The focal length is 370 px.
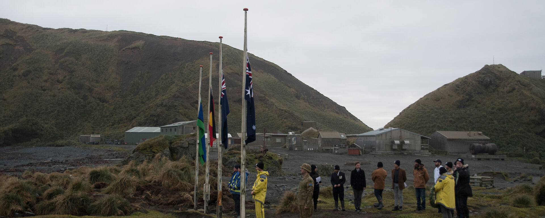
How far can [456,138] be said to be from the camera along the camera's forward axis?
192 ft

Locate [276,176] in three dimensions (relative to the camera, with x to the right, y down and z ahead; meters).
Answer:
(0.29, 4.71, 25.47)

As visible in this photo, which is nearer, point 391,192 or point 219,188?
point 219,188

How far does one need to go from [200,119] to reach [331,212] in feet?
17.2

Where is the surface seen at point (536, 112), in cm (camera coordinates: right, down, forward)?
(5385, 78, 7506)

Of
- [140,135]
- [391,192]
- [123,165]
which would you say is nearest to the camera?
[391,192]

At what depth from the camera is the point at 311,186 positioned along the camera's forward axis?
8719mm

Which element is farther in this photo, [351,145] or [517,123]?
[517,123]

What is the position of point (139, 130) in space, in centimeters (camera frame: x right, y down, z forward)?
(-2505, 403, 6912)

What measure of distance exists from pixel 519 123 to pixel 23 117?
10115 cm

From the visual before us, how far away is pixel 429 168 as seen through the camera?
1340 inches

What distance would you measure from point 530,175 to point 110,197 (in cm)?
3213

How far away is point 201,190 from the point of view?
1441 centimetres

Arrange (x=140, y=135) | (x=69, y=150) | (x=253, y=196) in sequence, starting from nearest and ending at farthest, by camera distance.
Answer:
(x=253, y=196) → (x=69, y=150) → (x=140, y=135)

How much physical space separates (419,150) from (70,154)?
49263 mm

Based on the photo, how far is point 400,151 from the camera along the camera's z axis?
5697 cm

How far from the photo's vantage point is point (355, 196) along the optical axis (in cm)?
1196

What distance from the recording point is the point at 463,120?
78375 mm

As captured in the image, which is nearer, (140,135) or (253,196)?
(253,196)

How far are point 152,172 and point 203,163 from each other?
666 centimetres

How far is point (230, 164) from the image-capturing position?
2695 centimetres

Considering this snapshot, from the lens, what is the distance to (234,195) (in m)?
10.9

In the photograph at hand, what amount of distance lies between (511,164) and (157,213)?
1835 inches
